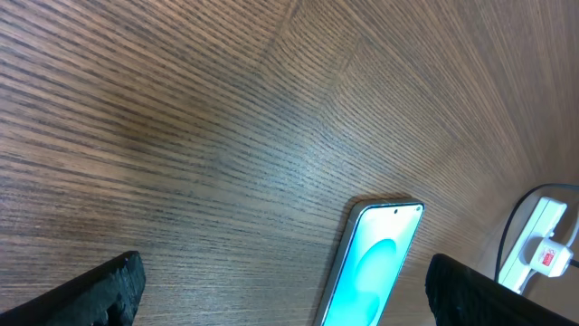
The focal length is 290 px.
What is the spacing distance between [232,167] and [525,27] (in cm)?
24.9

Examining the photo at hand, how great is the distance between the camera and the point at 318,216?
16.1cm

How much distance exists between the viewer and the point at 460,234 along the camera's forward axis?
0.294 meters

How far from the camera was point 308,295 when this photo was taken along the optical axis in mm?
182

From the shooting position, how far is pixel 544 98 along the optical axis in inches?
11.59

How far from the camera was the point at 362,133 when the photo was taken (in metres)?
0.157

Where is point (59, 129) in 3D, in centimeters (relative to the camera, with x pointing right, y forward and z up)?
(-6.6, 8.3, 1.0)

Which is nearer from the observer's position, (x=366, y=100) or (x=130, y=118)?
(x=130, y=118)

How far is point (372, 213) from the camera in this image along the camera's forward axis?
0.571 feet

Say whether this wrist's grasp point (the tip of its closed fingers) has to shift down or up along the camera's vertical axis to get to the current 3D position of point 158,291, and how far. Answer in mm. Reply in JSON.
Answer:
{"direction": "down", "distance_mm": 19}

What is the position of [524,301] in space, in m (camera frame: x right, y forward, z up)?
(0.052, 0.064, -0.030)

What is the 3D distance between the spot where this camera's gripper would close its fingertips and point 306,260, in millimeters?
77

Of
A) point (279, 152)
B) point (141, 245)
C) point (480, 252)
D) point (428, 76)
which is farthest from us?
point (480, 252)

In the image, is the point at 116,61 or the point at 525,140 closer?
the point at 116,61

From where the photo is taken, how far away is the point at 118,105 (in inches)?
3.53

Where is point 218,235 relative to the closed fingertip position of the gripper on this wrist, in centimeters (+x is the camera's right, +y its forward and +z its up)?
(-3.0, 3.2, 0.2)

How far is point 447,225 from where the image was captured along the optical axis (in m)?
0.267

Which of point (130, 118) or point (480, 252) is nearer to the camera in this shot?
point (130, 118)

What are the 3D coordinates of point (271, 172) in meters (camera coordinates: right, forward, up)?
(-0.008, 0.132, -0.004)

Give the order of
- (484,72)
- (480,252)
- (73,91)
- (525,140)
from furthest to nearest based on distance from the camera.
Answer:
(480,252) > (525,140) > (484,72) > (73,91)

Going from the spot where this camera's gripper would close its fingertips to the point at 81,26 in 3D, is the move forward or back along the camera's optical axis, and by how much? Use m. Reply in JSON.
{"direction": "back", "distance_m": 0.017}

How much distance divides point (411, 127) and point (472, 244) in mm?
230

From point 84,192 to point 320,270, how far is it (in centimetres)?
13.3

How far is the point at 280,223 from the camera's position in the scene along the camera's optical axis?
0.146 meters

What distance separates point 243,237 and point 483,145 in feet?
0.744

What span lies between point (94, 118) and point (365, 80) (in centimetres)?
11.5

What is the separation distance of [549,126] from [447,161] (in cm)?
21.6
